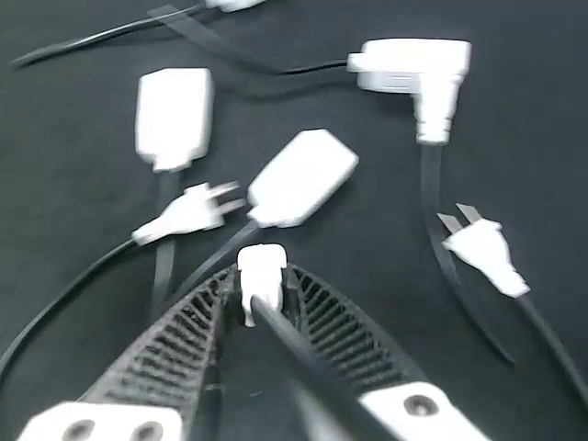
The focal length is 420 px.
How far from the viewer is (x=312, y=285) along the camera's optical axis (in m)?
0.120

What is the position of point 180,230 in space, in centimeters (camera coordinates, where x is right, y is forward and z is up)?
(-5.9, 22.6, -0.8)

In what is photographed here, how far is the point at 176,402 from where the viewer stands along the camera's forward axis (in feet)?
0.261

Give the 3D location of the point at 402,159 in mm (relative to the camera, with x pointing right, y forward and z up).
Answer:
(67, 244, 32)

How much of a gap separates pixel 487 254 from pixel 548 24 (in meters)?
0.169

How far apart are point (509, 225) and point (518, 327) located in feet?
0.179

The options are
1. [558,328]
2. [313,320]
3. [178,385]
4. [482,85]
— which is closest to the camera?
[178,385]

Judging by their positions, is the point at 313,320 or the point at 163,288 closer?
the point at 313,320

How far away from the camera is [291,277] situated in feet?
0.415

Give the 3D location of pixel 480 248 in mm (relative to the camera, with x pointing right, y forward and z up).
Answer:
(101, 219, -18)

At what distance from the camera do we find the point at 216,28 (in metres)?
0.272

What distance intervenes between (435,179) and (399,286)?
66mm

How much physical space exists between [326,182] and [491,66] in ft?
0.462

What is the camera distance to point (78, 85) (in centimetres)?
25.8

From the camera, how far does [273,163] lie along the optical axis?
0.222m

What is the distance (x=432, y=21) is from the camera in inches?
10.79

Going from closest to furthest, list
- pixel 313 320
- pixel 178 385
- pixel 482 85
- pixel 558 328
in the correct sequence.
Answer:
pixel 178 385 < pixel 313 320 < pixel 558 328 < pixel 482 85

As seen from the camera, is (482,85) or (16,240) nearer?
(16,240)

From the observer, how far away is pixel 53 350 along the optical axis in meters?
0.211

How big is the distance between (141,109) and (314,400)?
8.67 inches

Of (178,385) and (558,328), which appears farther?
(558,328)

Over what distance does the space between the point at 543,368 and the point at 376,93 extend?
0.176 m

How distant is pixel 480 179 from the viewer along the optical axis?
24.0 centimetres
